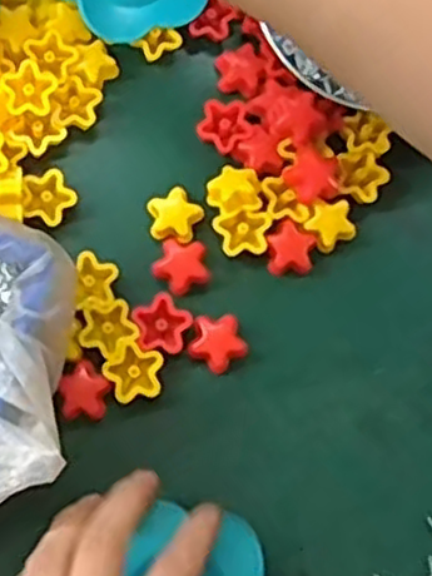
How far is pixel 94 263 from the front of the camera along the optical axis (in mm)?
394

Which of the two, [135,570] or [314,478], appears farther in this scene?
[314,478]

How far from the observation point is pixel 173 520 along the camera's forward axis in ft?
1.196

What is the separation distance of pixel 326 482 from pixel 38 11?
0.262 metres

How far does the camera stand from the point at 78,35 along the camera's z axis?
40.6 cm

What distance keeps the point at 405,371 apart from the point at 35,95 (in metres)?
0.217

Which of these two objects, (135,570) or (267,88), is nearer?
(135,570)

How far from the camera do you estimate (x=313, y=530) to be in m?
0.400

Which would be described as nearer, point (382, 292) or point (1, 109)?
point (1, 109)

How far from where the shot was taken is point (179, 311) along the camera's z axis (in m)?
0.397

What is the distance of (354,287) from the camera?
420 millimetres

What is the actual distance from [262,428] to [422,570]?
0.090 metres

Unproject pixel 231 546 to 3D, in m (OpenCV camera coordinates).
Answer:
(0.005, 0.106, 0.374)

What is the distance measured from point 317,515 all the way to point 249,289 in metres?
0.104

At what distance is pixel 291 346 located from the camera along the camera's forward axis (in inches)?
16.19

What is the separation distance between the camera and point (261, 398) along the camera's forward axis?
1.329 ft

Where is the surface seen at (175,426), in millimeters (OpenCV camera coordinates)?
(-19, 62, 401)

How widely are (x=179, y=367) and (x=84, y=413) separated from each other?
0.049m

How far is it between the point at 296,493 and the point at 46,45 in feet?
0.782

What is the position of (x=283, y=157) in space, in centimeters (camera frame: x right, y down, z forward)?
(3.3, -6.3, 41.1)

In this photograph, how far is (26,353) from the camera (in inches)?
13.50
